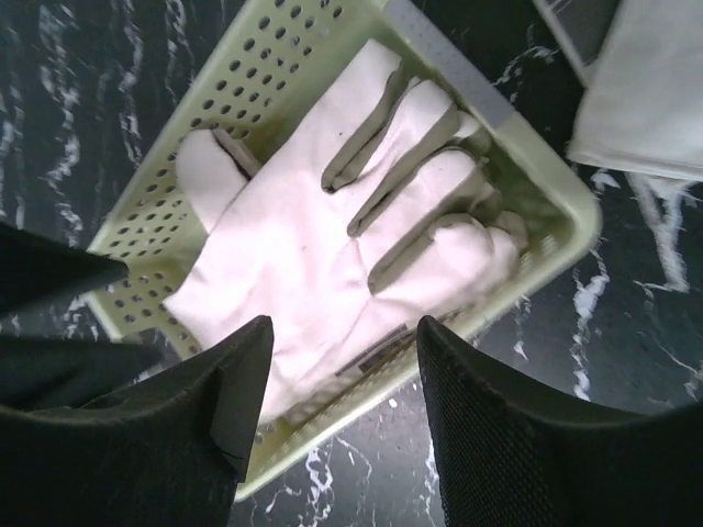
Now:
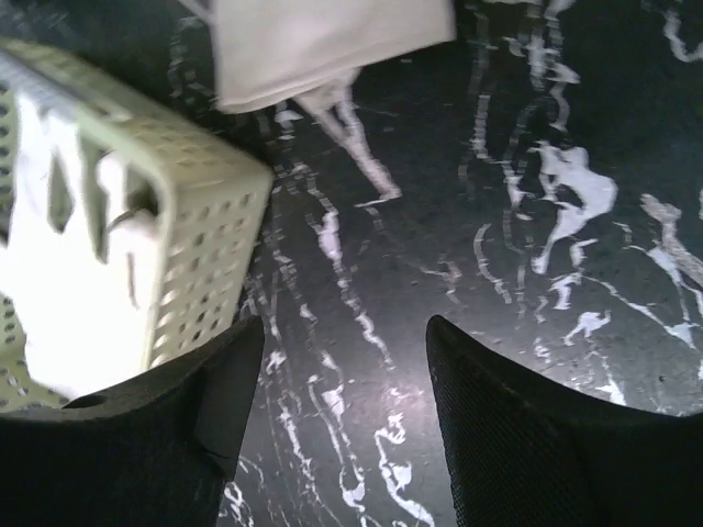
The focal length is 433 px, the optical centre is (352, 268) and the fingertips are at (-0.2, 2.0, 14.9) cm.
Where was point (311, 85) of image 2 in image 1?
[675, 176]
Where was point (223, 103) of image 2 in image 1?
[578, 151]
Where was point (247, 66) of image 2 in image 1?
[621, 131]
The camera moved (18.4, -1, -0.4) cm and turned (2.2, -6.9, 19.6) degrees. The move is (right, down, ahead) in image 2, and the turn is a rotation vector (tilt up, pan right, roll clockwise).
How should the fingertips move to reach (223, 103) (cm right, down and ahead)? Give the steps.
In image 1: (578, 151)
Lens distortion: small
Corrected for the turn = (578, 151) rotated by (-2.2, 6.9, -19.6) degrees = (590, 80)
Parallax in x = 590 - 223 = 367 px
Pixels from centre = 590 - 352 = 238 px
Depth = (focal length * move right - pixels from centre * move ahead) / parallax = (433 * 18.4 - 238 * (-0.4)) / 367 = (7967.2 - (-95.2)) / 367 = 8062.4 / 367 = 22.0 cm
Right of the camera = (x - centre x) * depth / focal length = (223 - 352) * 22.0 / 433 = -6.6 cm
Down from the camera = (y - centre y) * depth / focal length = (103 - 268) * 22.0 / 433 = -8.4 cm
From the fingertips = (right, down, depth) - fingertips = (-6.6, -8.4, 22.0) - (-0.2, 2.0, 14.9) = (-6.4, -10.4, 7.1) cm
Between the fingers? no
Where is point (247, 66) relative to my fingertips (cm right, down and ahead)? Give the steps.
In image 1: (621, 131)
Lens distortion: small
Corrected for the turn = (621, 131) rotated by (-2.2, 6.9, -19.6) degrees = (628, 43)
Parallax in x = 628 - 247 = 381 px
Pixels from centre = 628 - 352 = 276 px
Depth = (focal length * move right - pixels from centre * move ahead) / parallax = (433 * 18.4 - 276 * (-0.4)) / 381 = (7967.2 - (-110.4)) / 381 = 8077.6 / 381 = 21.2 cm
Right of the camera = (x - centre x) * depth / focal length = (247 - 352) * 21.2 / 433 = -5.1 cm
Down from the camera = (y - centre y) * depth / focal length = (66 - 268) * 21.2 / 433 = -9.9 cm
From the fingertips = (right, down, depth) - fingertips = (-5.1, -9.9, 21.2) - (-0.2, 2.0, 14.9) = (-4.9, -11.9, 6.3) cm
Between the fingers? no
